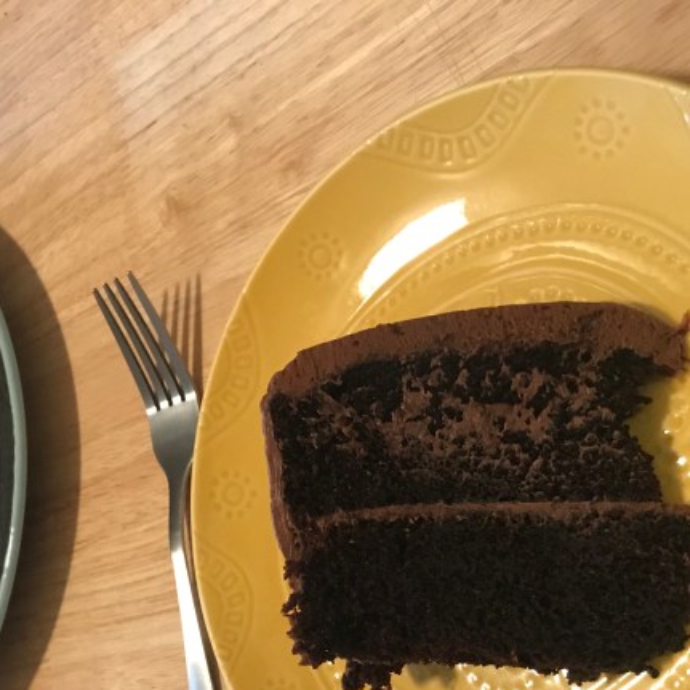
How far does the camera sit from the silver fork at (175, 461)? About 18.4 inches
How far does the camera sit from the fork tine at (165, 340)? About 18.3 inches
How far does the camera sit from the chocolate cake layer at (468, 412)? About 15.9 inches
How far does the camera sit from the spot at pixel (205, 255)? About 18.7 inches
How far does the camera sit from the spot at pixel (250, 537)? About 17.3 inches
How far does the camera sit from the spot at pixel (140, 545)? About 19.0 inches
